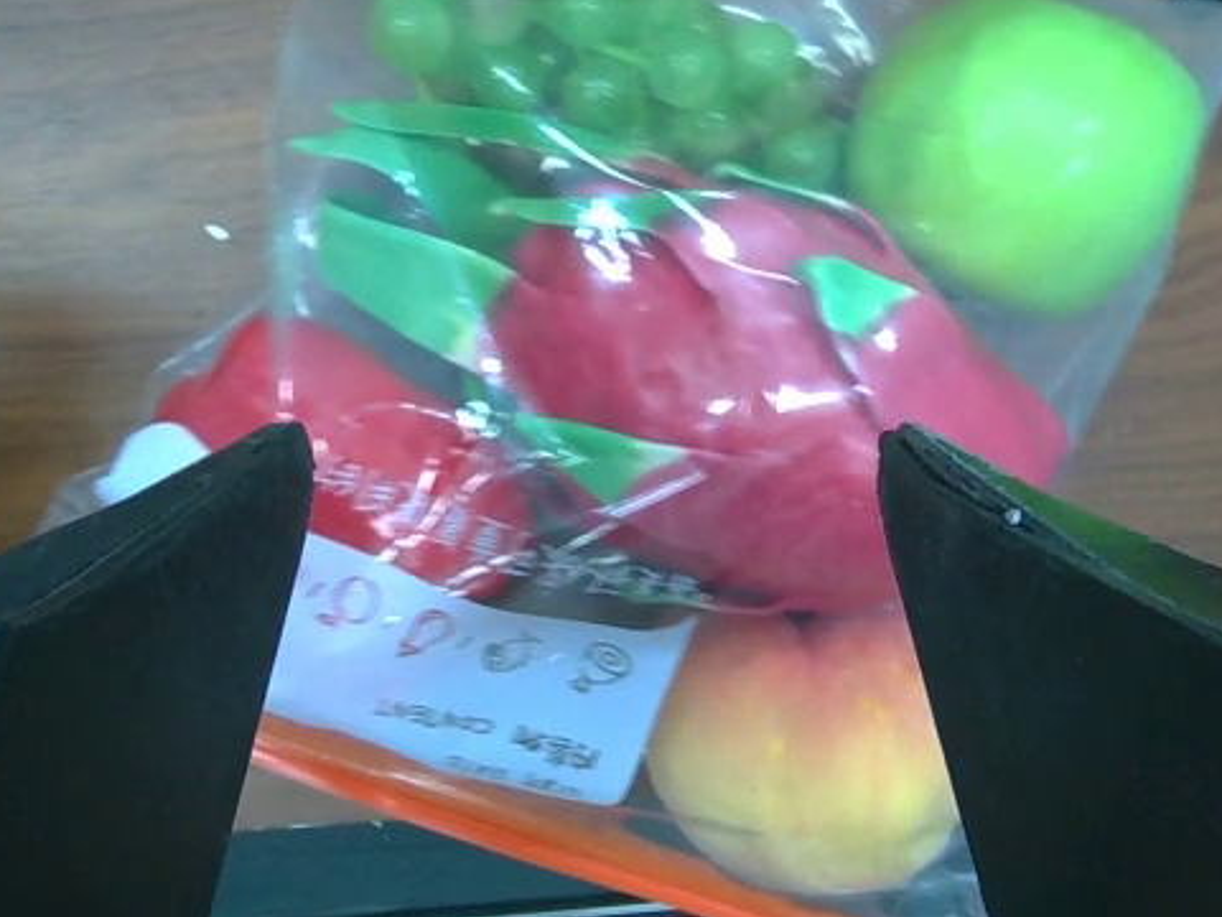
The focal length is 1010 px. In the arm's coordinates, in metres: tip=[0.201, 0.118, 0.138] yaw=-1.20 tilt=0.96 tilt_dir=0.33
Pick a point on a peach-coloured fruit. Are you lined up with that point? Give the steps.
Peach-coloured fruit: pixel (795, 762)
Where the gripper would land if it went straight down: (576, 438)
Error right in the picture ≈ 0.046 m
Error up in the picture ≈ -0.067 m
Picture right, in the arm's axes = (cos(yaw), sin(yaw)) = (cos(-1.20), sin(-1.20)) = (0.362, -0.932)
Picture up, in the arm's axes = (-sin(yaw), cos(yaw)) = (0.932, 0.362)
Move = error right × picture right + error up × picture up = 0.046 × (0.362, -0.932) + (-0.067) × (0.932, 0.362) = (-0.046, -0.067) m
Goal = tip + move = (0.201, 0.118) + (-0.046, -0.067) = (0.155, 0.051) m
Distance to move = √((-0.046)² + (-0.067)²) = 0.081 m
Lined up (within 0.02 m)? 0.081 ≥ 0.02, so no
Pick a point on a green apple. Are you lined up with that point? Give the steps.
Green apple: pixel (1027, 133)
Where the gripper would land if it went straight down: (576, 438)
Error right in the picture ≈ 0.101 m
Error up in the picture ≈ 0.067 m
Picture right, in the arm's axes = (cos(yaw), sin(yaw)) = (cos(-1.20), sin(-1.20)) = (0.362, -0.932)
Picture up, in the arm's axes = (-sin(yaw), cos(yaw)) = (0.932, 0.362)
Move = error right × picture right + error up × picture up = 0.101 × (0.362, -0.932) + 0.067 × (0.932, 0.362) = (0.099, -0.070) m
Goal = tip + move = (0.201, 0.118) + (0.099, -0.070) = (0.300, 0.048) m
Distance to move = √(0.099² + (-0.070)²) = 0.121 m
Lined up (within 0.02 m)? 0.121 ≥ 0.02, so no
